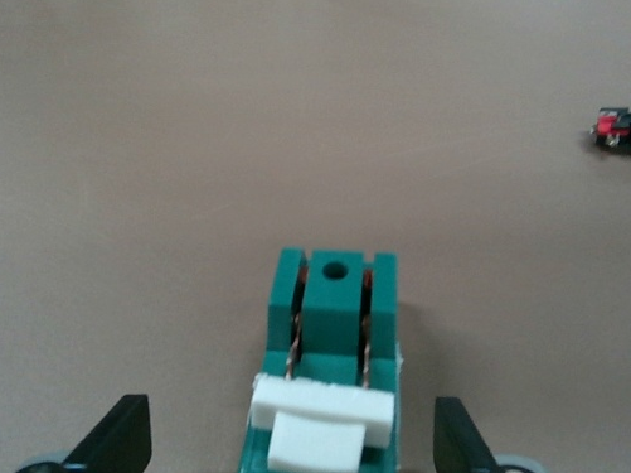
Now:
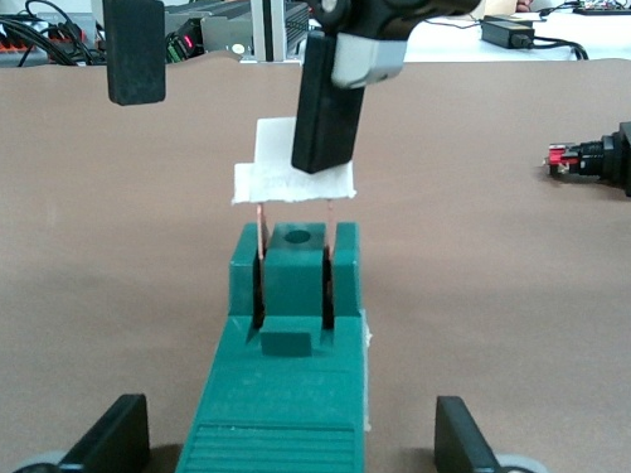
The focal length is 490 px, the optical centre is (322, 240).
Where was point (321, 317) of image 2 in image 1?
[357, 355]
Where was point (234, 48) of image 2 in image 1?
out of view
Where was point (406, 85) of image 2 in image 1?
[445, 16]
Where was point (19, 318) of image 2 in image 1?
[64, 318]
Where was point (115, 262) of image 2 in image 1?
[149, 253]
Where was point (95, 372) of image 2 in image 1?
[139, 382]
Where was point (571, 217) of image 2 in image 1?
[614, 201]
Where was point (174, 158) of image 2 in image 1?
[200, 119]
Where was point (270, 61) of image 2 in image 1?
out of view
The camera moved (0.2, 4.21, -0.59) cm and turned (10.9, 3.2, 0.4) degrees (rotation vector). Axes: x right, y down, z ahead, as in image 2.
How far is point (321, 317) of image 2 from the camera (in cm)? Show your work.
Match in image 1: (357, 355)
Lens distortion: small
Corrected for the turn = (357, 355) rotated by (-10.9, -3.2, -0.4) degrees = (332, 459)
Disparity in y = 459 - 317 = 142 px
Pixels from centre = 459 - 240 = 219 px
Depth = (focal length * move down - pixels from centre * move ahead) / disparity = (490 * 4.21 - 219 * (-0.59)) / 142 = (2062.9 - (-129.21)) / 142 = 2192.11 / 142 = 15.4 cm
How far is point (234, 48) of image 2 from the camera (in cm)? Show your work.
Match in image 1: out of view, so can't triangulate
Depth: about 72.5 cm
